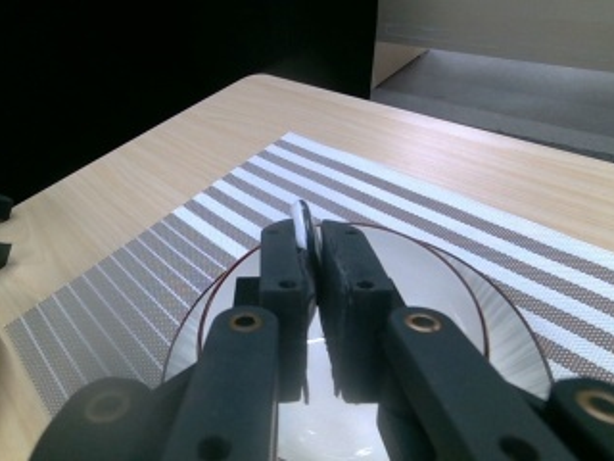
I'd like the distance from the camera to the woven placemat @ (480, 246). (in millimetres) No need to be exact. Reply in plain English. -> Depth: 288 mm.
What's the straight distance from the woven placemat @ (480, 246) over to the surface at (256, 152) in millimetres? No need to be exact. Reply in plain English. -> Around 224 mm, point to point.
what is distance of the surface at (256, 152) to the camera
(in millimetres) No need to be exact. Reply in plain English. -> Looks like 411 mm.
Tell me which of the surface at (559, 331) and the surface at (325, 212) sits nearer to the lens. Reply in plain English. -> That's the surface at (559, 331).
